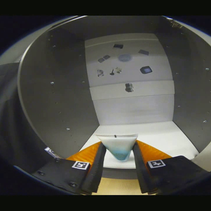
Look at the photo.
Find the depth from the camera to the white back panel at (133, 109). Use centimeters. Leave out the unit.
38.4

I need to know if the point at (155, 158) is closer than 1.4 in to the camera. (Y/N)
N

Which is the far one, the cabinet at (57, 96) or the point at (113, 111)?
point at (113, 111)

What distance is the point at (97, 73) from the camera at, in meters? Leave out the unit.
0.391

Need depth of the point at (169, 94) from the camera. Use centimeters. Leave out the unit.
32.2

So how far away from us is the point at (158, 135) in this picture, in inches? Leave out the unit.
10.9

